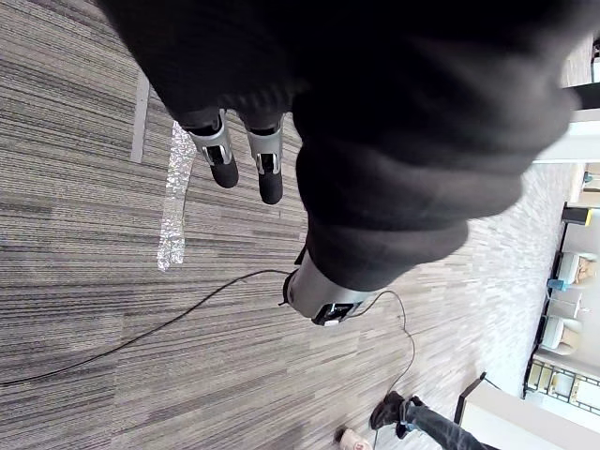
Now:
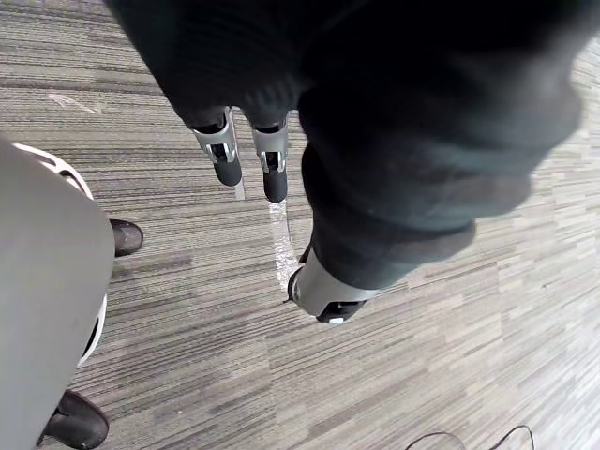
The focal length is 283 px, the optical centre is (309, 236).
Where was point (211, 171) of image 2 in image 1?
[107, 121]
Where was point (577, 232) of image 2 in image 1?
[435, 279]
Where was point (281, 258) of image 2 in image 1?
[166, 236]
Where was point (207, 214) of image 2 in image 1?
[88, 164]
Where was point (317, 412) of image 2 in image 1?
[162, 398]
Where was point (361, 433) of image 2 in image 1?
[204, 423]
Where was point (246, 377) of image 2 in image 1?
[88, 351]
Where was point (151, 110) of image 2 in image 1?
[51, 29]
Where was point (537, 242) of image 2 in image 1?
[404, 279]
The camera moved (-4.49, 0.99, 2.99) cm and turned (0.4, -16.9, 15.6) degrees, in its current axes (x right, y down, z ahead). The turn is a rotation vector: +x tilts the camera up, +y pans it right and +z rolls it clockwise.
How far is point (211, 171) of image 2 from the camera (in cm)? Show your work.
In image 1: (107, 121)
Lens distortion: small
With the camera's turn undone = (107, 121) rotated by (-0.4, 16.9, -15.6) degrees = (195, 180)
Disparity in x = 195 - 211 = -16 px
Pixels from centre = 195 - 309 = -114 px
Depth = (focal length * move right - pixels from centre * move ahead) / disparity = (283 * (-4.49) - (-114) * 2.99) / (-16) = (-1270.67 - (-340.86)) / (-16) = -929.81 / (-16) = 58.1 cm
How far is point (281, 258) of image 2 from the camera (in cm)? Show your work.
In image 1: (166, 236)
Lens distortion: small
With the camera's turn undone = (166, 236) rotated by (-0.4, 16.9, -15.6) degrees = (264, 262)
Disparity in x = 264 - 281 = -17 px
Pixels from centre = 264 - 309 = -45 px
Depth = (focal length * move right - pixels from centre * move ahead) / disparity = (283 * (-4.49) - (-45) * 2.99) / (-17) = (-1270.67 - (-134.55)) / (-17) = -1136.12 / (-17) = 66.8 cm
